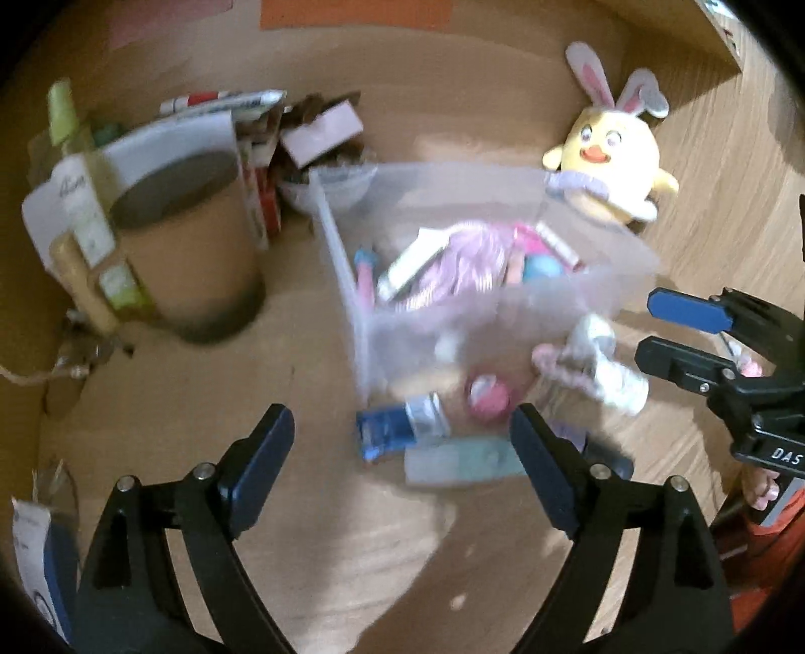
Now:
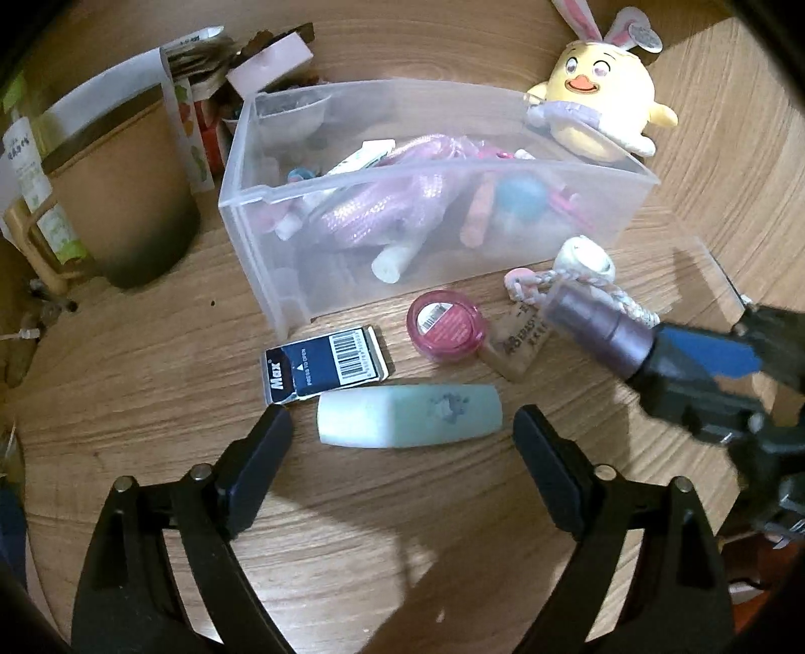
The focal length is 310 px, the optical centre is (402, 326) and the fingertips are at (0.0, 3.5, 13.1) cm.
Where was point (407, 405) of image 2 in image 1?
[468, 455]
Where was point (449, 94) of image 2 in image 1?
[481, 173]
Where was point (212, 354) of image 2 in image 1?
[299, 417]
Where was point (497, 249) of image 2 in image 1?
[525, 328]
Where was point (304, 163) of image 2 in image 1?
[357, 234]
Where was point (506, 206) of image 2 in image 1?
[532, 290]
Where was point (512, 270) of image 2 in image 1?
[537, 346]
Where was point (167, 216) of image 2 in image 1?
[239, 282]
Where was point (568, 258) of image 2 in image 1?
[580, 336]
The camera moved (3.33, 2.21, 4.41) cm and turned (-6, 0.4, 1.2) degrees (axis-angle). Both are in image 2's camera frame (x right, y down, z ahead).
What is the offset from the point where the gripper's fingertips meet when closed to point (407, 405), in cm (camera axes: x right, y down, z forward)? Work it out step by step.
Match in image 1: (468, 455)
Lens distortion: too large to triangulate
Depth by eye ≈ 11.2 cm
Right of the camera = (x - centre x) · depth / focal length = (407 - 402) · 11.2 / 310 = 0.2 cm
Down from the camera = (y - centre y) · depth / focal length = (405 - 326) · 11.2 / 310 = 2.9 cm
From the fingertips = (right, down, depth) - fingertips = (0.2, 2.9, 11.2) - (0.0, 3.5, 13.1) = (0.2, -0.6, -1.9) cm
Would the fingertips close on that exact spot? yes
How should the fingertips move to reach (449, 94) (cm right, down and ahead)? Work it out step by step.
Match in image 1: (481, 173)
Lens distortion: too large to triangulate
Depth by eye ≈ 20.4 cm
Right of the camera ≈ 3.9 cm
Down from the camera ≈ -19.4 cm
From the fingertips = (right, down, depth) - fingertips = (3.9, -19.4, 20.4) - (0.0, 3.5, 13.1) = (3.9, -22.9, 7.3) cm
Would the fingertips close on that exact spot? no
